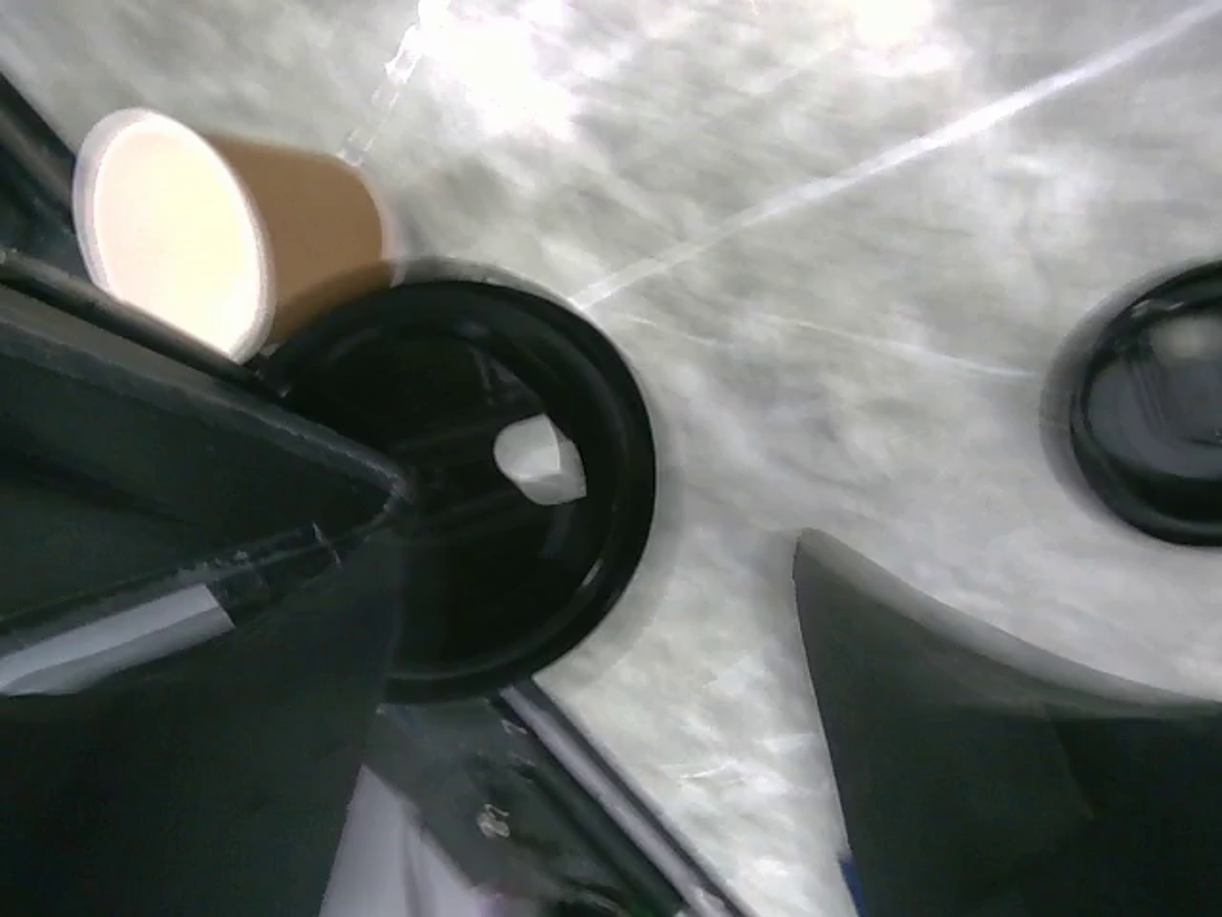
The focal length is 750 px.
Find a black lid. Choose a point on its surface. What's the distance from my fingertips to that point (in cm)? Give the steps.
Where the fingertips would meet: pixel (597, 547), depth ~ 14.9 cm
Black lid: pixel (1138, 373), depth ~ 23.2 cm
Ahead = object depth - fingertip depth = 23.2 - 14.9 = 8.3 cm
Right of the fingertips ~ 16.6 cm
Down from the fingertips ~ -4.4 cm
Straight-line distance = sqrt(ahead**2 + right**2 + down**2) = sqrt(8.3**2 + 16.6**2 + (-4.4)**2) = 19.1 cm
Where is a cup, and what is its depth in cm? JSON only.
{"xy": [231, 237], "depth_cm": 25.7}
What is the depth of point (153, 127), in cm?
25.6
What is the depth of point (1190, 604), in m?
0.25
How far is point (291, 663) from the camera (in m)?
0.10
